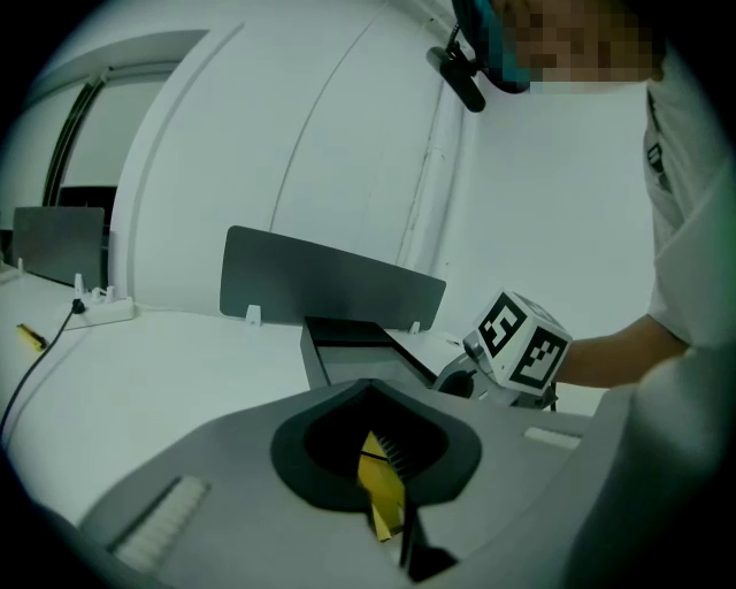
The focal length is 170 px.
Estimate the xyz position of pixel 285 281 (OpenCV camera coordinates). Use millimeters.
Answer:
(-220, -32, 434)

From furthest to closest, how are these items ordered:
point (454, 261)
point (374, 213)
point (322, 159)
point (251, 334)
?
point (454, 261) > point (374, 213) > point (322, 159) > point (251, 334)

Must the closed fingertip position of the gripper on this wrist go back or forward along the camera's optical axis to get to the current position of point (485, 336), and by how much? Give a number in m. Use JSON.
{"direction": "forward", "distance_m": 0.050}

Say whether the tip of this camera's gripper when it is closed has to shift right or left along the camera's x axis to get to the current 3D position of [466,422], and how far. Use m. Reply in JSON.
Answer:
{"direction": "right", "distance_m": 0.026}

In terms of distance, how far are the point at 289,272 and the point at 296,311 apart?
114mm

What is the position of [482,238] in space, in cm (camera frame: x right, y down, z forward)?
(58.3, -28.0, 77.8)

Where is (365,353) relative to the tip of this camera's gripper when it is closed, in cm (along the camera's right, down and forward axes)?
(-1.6, 7.1, 23.3)

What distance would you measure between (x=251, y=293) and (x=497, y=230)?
1.04 metres

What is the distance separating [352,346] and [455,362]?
20.8cm

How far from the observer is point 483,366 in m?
0.16

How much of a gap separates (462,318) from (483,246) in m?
0.38

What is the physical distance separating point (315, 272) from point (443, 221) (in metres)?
0.68

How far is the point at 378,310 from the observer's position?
0.61 meters

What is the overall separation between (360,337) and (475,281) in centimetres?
71.5

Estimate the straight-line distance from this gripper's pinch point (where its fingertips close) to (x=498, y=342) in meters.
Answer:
0.12

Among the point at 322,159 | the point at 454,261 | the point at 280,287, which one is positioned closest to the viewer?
the point at 280,287

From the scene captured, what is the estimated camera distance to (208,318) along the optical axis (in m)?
0.36

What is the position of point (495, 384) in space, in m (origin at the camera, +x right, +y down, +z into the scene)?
(0.132, 0.096, 0.146)

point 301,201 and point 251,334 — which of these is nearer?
point 251,334

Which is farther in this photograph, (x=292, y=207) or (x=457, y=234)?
(x=457, y=234)

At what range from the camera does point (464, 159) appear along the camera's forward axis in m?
0.70

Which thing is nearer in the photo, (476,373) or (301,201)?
(476,373)

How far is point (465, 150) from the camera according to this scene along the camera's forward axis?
0.70 meters

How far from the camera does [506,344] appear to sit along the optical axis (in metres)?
0.13

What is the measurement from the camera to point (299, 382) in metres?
0.29

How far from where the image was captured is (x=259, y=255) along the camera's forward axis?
1.265ft

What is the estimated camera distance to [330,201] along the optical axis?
1.795 ft
